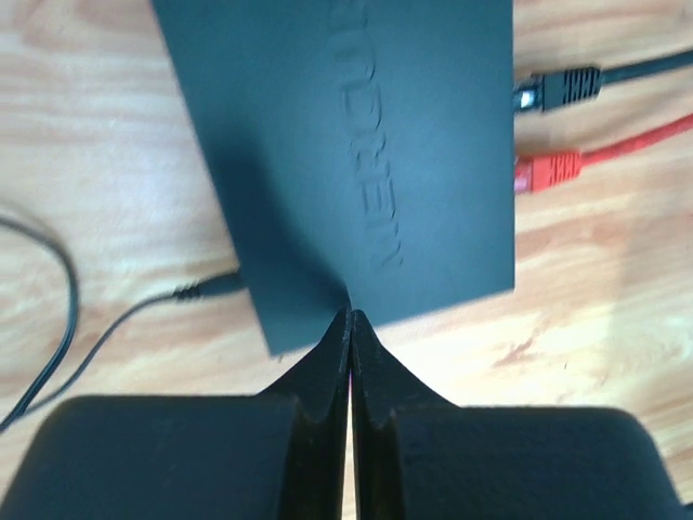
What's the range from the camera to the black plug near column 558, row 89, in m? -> 0.143
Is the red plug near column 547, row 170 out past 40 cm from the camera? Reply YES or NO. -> NO.
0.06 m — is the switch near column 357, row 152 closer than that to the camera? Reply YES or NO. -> NO.
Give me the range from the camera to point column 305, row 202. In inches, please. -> 5.1
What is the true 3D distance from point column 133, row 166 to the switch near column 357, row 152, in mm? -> 77
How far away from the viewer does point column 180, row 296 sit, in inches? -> 5.9
